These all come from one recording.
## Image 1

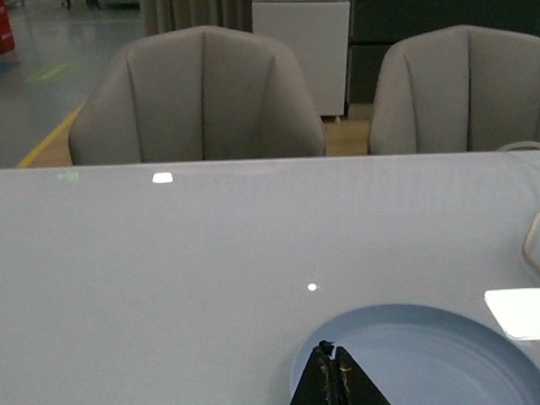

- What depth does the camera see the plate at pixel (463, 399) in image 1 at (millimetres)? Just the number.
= 401
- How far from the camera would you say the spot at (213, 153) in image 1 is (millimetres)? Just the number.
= 1083
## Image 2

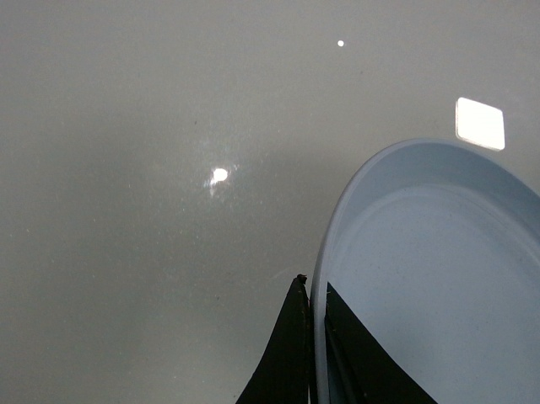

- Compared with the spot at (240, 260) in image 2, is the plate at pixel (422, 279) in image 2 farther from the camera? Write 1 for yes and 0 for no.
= 0
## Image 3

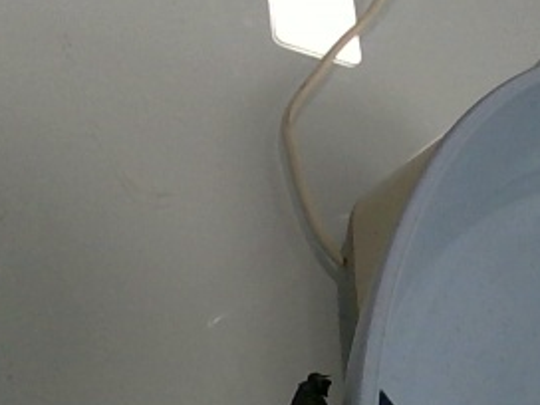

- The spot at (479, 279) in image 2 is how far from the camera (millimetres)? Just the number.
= 161
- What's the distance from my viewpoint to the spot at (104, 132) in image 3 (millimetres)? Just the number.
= 451
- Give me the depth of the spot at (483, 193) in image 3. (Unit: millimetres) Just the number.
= 142
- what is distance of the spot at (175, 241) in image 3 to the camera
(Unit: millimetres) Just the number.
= 440
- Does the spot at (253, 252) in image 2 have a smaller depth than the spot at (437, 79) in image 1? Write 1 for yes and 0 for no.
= 1
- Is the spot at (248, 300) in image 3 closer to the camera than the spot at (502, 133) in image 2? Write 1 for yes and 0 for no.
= 0
